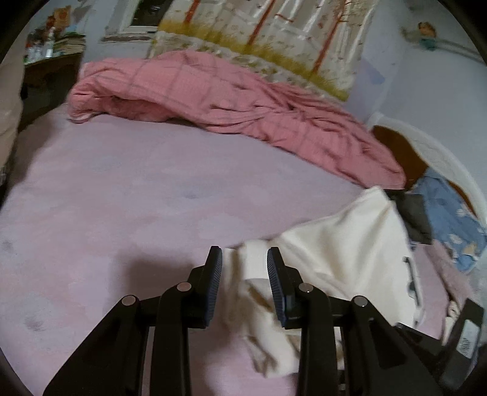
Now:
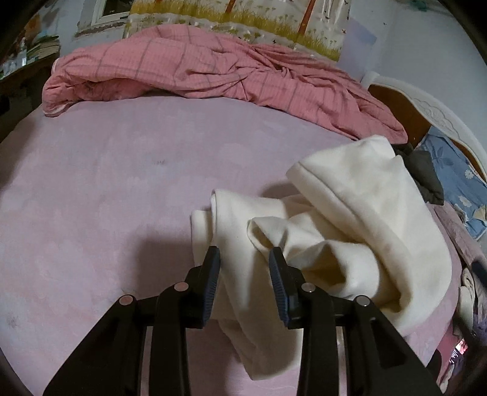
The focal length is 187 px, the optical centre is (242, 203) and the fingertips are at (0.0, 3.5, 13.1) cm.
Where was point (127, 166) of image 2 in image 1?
[159, 193]
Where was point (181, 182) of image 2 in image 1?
[207, 214]
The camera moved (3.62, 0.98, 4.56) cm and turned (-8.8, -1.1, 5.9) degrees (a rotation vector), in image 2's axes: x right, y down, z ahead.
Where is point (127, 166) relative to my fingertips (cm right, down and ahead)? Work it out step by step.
Match in image 1: (159, 193)
Lens distortion: too large to triangulate
Depth ≈ 23.1 cm
Right of the camera ≈ -16.8 cm
Down from the camera ≈ -5.3 cm
From the fingertips = (right, down, depth) − fingertips = (-16.8, -5.3, 23.1) − (0.0, 3.5, 13.1) = (-16.8, -8.8, 10.0) cm
Would closing now pinch that exact spot? no
